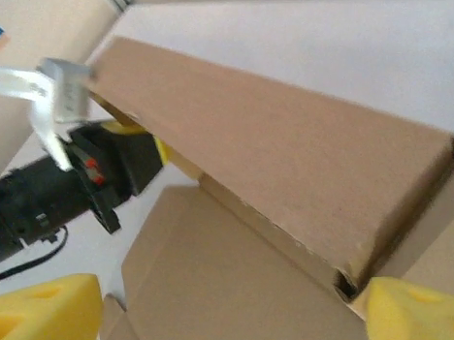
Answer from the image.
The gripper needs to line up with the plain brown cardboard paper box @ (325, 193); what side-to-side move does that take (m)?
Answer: 0.031 to the right
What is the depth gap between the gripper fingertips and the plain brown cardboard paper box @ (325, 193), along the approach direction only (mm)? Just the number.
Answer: 41
